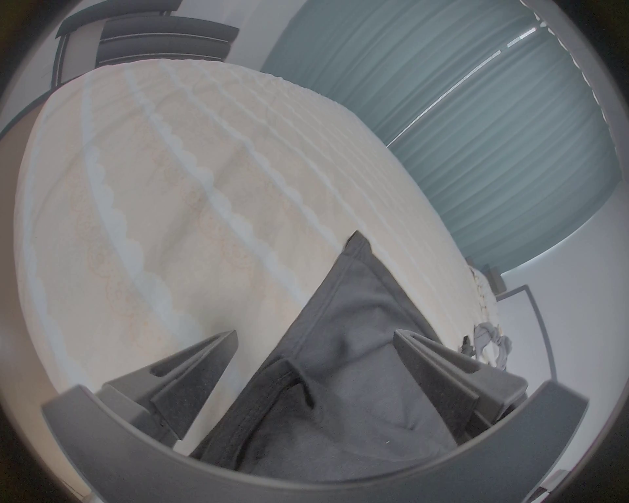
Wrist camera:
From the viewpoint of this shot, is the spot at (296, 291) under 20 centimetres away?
yes
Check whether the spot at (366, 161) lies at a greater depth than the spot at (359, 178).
yes
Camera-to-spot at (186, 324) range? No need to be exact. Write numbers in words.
eight centimetres
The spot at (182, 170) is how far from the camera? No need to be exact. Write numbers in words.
eleven centimetres
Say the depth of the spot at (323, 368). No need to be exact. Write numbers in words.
eleven centimetres
